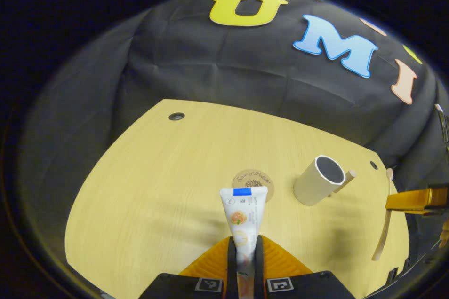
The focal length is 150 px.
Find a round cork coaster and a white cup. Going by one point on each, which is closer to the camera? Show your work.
Round cork coaster: pixel (251, 177), depth ≈ 38.2 cm
White cup: pixel (322, 178), depth ≈ 28.3 cm
Compare the depths: 28.3 < 38.2
Closer: white cup
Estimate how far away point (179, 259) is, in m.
0.21
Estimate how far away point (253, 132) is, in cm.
52.9
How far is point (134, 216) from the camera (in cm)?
24.1
